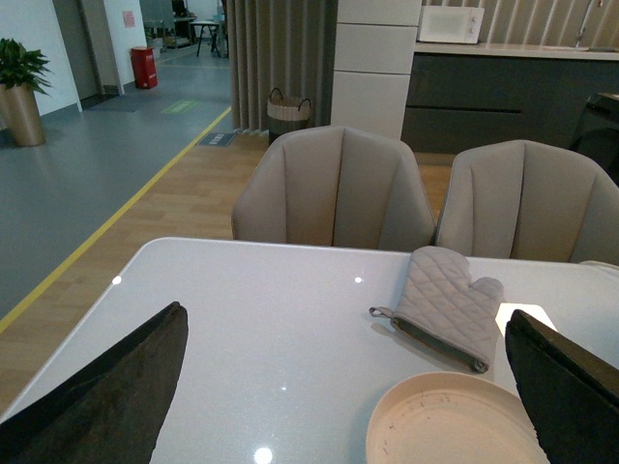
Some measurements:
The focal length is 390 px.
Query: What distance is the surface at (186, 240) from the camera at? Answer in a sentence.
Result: I'd estimate 80.2 cm.
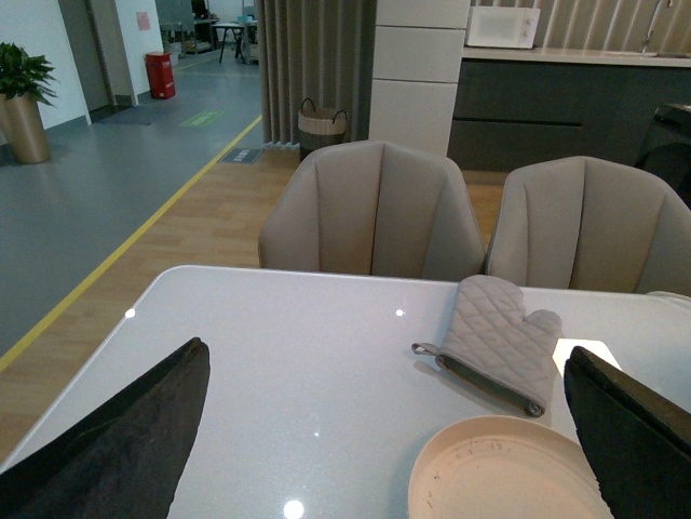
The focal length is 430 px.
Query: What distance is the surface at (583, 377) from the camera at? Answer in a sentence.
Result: I'd estimate 9.3 cm.
